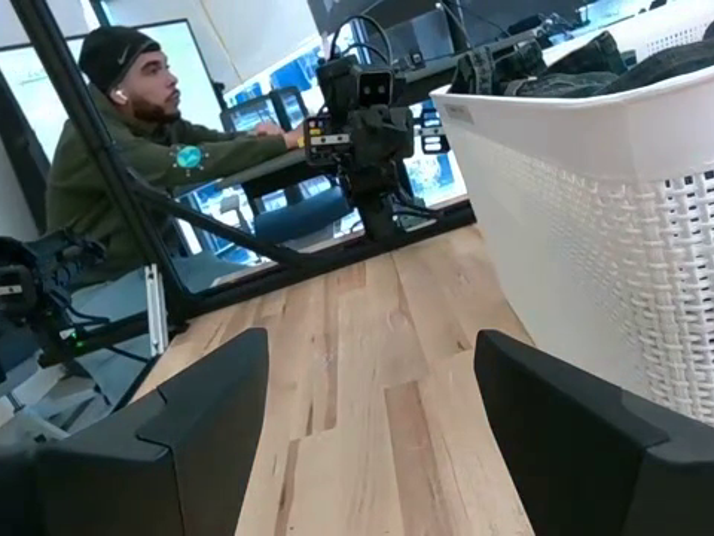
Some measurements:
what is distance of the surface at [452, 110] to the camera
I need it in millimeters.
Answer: 369
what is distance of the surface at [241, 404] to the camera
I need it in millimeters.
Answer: 82
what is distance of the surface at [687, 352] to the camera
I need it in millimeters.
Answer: 164
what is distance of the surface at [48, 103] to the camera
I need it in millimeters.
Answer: 2172
